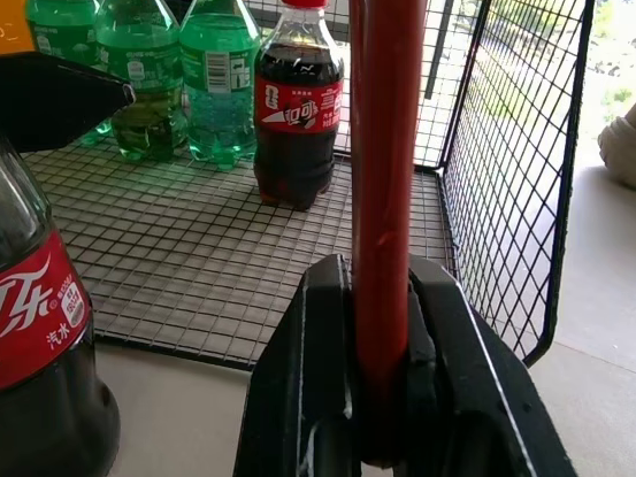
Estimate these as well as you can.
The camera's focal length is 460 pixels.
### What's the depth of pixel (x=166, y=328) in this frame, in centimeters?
about 22.8 cm

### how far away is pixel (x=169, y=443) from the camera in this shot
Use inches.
about 7.3 in

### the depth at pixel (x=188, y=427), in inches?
about 7.5 in

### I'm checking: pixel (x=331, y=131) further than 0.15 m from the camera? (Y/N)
Y

